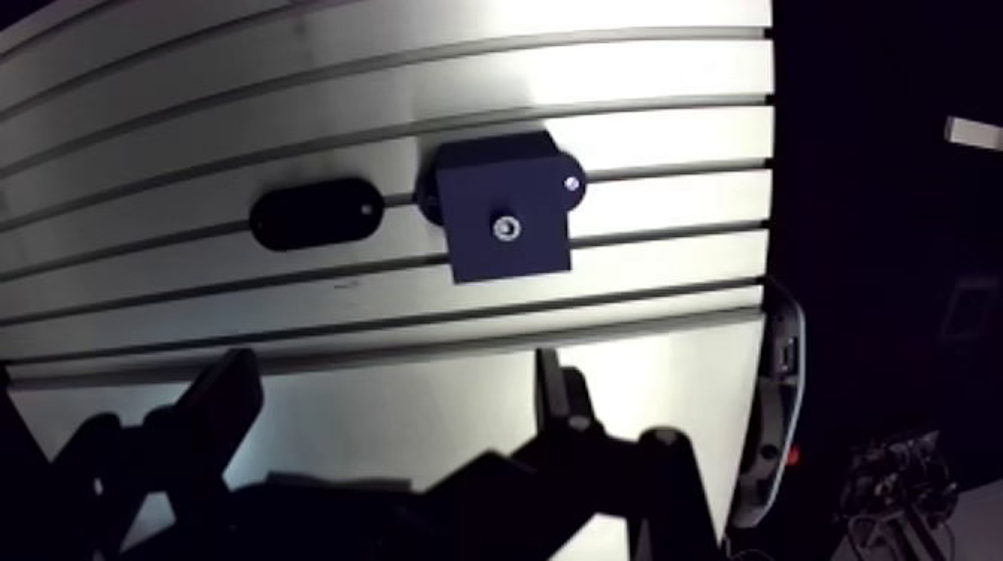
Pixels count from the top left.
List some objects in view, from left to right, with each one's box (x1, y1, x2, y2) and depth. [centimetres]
black oval plate: [249, 178, 385, 251], 39.1 cm
dark blue square block: [436, 151, 575, 283], 33.2 cm

